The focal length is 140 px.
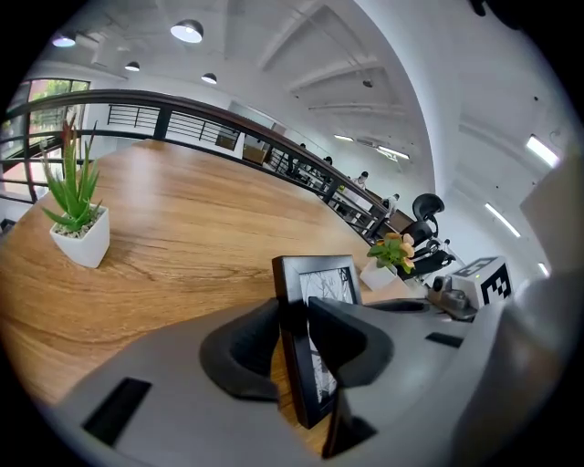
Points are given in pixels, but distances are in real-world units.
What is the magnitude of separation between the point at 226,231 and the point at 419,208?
33.64 inches

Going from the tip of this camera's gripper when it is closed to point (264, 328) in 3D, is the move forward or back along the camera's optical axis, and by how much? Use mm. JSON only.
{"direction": "back", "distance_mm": 35}

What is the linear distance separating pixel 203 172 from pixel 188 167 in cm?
5.3

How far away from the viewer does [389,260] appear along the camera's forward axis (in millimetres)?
252

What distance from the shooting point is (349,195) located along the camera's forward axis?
2635 millimetres

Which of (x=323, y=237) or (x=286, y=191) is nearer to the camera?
(x=323, y=237)

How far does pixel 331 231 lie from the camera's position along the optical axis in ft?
1.550

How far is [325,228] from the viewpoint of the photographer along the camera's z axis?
461 mm

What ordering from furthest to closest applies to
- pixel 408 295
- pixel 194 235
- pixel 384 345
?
1. pixel 408 295
2. pixel 194 235
3. pixel 384 345

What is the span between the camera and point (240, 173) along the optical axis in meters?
0.502

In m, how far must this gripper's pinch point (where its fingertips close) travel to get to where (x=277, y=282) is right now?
0.026

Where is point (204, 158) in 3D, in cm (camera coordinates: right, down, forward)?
(-35.3, -29.6, 46.1)

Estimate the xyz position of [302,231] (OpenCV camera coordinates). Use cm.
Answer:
(2.6, -0.1, 35.5)

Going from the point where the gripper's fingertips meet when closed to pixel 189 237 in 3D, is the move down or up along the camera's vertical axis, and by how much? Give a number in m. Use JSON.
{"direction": "up", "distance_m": 0.045}

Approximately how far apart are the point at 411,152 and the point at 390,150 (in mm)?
712

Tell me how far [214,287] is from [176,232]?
0.101 metres

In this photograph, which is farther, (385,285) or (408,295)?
(408,295)

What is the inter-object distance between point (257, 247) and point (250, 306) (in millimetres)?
146

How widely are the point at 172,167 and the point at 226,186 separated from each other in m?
0.168

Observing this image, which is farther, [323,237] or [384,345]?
[323,237]

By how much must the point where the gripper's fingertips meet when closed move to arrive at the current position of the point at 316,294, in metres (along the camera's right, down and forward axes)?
(0.012, 0.000, 0.001)

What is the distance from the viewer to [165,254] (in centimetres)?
12.8

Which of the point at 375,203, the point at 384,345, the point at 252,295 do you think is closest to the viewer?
the point at 384,345

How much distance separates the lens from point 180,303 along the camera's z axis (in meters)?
0.101

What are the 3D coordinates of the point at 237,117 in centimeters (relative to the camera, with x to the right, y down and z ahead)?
(-28.2, -58.9, 55.9)

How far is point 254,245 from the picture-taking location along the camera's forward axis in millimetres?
222

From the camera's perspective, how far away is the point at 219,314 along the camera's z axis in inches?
2.68
